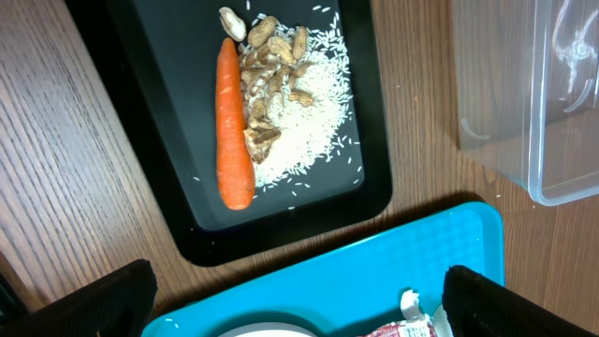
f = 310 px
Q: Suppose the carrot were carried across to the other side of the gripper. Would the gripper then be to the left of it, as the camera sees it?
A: yes
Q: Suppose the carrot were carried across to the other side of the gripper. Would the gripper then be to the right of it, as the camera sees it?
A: no
